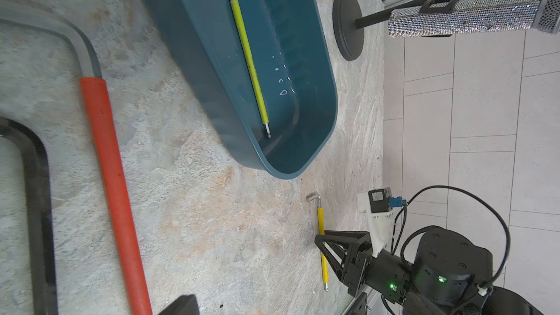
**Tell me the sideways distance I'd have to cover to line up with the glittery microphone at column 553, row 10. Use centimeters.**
About 27.6 cm right, I think.

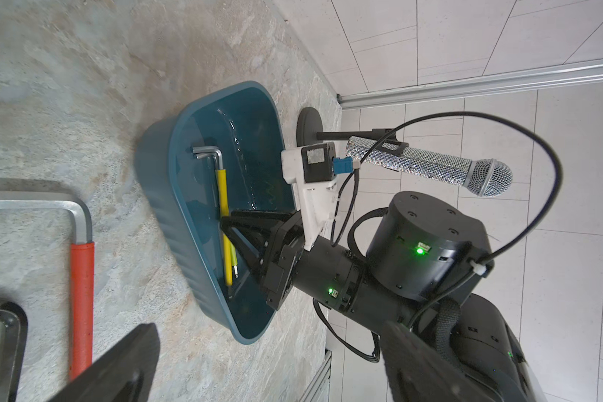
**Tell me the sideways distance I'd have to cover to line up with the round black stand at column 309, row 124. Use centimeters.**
About 7.5 cm right, I think.

